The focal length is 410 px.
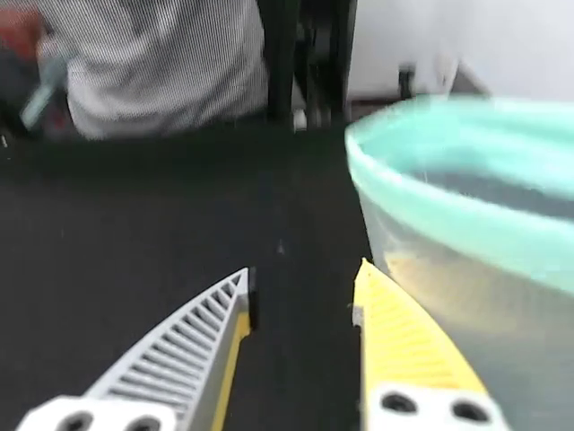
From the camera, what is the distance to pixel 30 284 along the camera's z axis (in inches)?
13.83

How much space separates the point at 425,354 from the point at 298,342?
225 mm

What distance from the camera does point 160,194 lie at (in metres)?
0.435

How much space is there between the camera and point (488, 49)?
3.363 feet

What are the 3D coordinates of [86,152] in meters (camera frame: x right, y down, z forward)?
(-0.228, -0.070, 0.490)

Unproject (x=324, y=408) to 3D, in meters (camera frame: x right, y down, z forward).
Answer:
(0.031, 0.132, 0.274)

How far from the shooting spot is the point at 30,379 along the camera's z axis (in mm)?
290

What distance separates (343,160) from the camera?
0.476 meters

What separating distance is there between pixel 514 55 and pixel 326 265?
837 millimetres

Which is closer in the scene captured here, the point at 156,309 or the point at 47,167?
the point at 156,309

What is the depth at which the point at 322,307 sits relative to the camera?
332 mm

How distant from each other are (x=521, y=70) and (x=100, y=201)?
0.900 meters

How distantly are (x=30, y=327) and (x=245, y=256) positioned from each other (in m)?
0.179

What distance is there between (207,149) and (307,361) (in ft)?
0.944

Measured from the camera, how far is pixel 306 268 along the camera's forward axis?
36.1cm

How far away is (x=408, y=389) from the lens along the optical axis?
8.0cm

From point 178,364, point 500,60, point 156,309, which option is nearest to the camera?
point 178,364

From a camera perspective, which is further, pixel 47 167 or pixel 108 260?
pixel 47 167

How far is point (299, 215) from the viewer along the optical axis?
409 mm

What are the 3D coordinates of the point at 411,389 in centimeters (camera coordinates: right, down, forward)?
(2.6, 3.5, 8.0)

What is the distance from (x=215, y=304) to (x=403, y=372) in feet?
0.163

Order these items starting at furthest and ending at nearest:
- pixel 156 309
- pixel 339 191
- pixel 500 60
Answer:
pixel 500 60, pixel 339 191, pixel 156 309

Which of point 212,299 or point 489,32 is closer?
point 212,299
